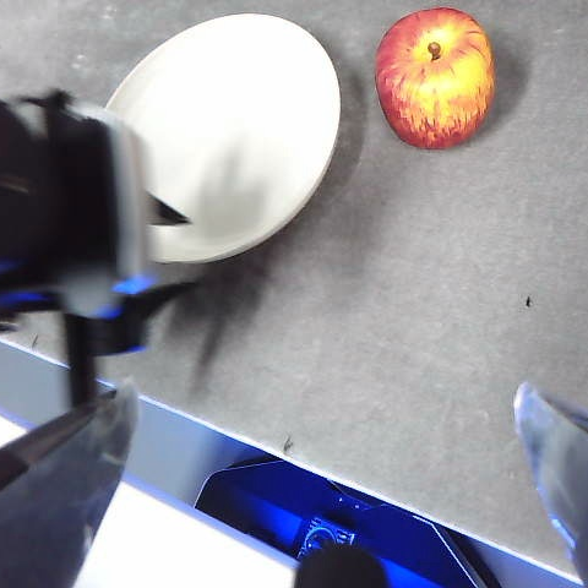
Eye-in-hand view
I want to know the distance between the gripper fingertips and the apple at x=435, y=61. 9.3 in
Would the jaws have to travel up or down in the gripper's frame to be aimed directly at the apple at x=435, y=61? up
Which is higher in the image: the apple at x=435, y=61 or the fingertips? the apple at x=435, y=61
